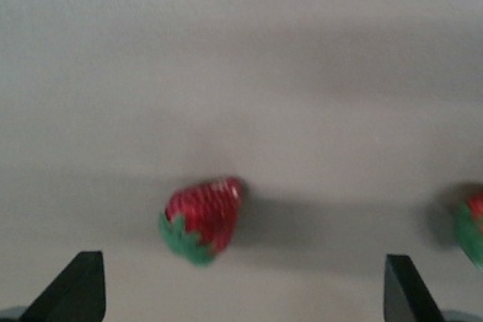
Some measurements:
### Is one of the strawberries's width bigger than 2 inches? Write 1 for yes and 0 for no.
0

